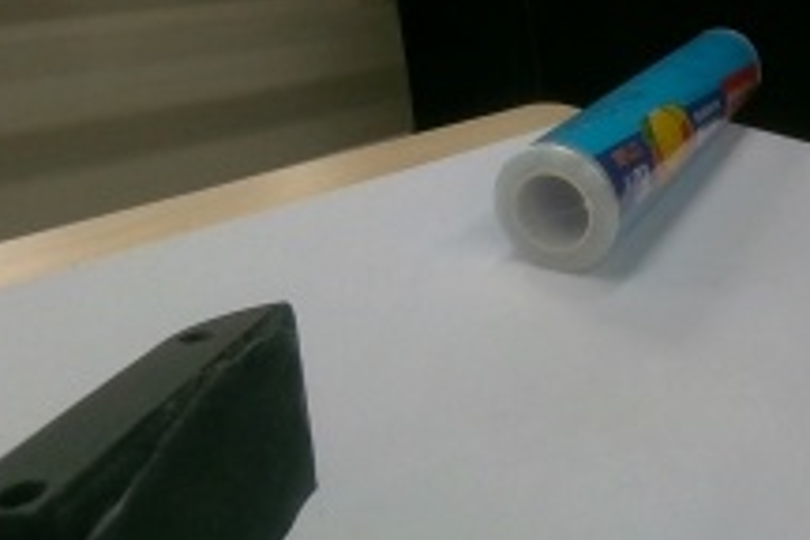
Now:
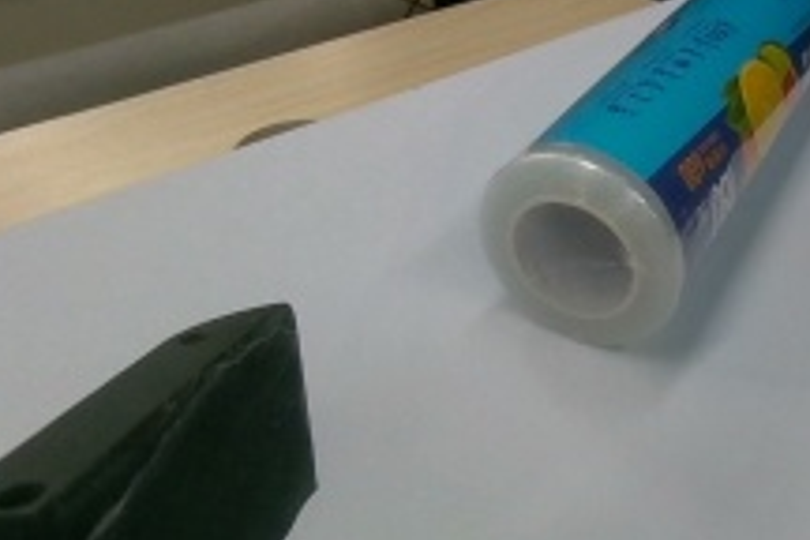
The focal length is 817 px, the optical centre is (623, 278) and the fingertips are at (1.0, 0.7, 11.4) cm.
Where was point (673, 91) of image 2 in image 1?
[608, 119]
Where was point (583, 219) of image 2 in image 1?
[559, 184]
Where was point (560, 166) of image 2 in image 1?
[546, 152]
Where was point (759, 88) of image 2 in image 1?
[664, 127]
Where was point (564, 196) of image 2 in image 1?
[548, 170]
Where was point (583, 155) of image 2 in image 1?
[557, 144]
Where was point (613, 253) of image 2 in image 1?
[576, 202]
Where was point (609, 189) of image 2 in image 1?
[575, 162]
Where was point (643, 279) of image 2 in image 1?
[594, 216]
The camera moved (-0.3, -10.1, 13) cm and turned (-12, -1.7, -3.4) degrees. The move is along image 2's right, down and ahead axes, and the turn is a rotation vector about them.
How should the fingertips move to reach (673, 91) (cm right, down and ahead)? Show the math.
In image 1: (608, 119)
Lens distortion: small
Corrected for the turn = (608, 119) rotated by (12, 1.7, 3.4) degrees = (648, -69)
Disparity in y = -69 - 91 = -160 px
Pixels from centre = -69 - 278 = -347 px
Depth = (focal length × move down - pixels from centre × move ahead) / disparity = (817 × (-10.1) - (-347) × 13) / (-160) = (-8251.7 - (-4511)) / (-160) = -3740.7 / (-160) = 23.4 cm
Right of the camera = (x - centre x) × depth / focal length = (673 - 623) × 23.4 / 817 = 1.4 cm
Down from the camera = (y - centre y) × depth / focal length = (91 - 278) × 23.4 / 817 = -5.4 cm
From the fingertips = (right, down, depth) - fingertips = (1.4, -5.4, 23.4) - (1.0, 0.7, 11.4) = (0.4, -6.1, 12.0) cm
Between the fingers? no
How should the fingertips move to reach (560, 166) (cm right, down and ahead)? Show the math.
In image 1: (546, 152)
Lens distortion: small
Corrected for the turn = (546, 152) rotated by (12, 1.7, 3.4) degrees = (580, -35)
Disparity in y = -35 - 166 = -201 px
Pixels from centre = -35 - 278 = -313 px
Depth = (focal length × move down - pixels from centre × move ahead) / disparity = (817 × (-10.1) - (-313) × 13) / (-201) = (-8251.7 - (-4069)) / (-201) = -4182.7 / (-201) = 20.8 cm
Right of the camera = (x - centre x) × depth / focal length = (560 - 623) × 20.8 / 817 = -1.6 cm
Down from the camera = (y - centre y) × depth / focal length = (166 - 278) × 20.8 / 817 = -2.9 cm
From the fingertips = (right, down, depth) - fingertips = (-1.6, -2.9, 20.8) - (1.0, 0.7, 11.4) = (-2.6, -3.6, 9.4) cm
Between the fingers? no
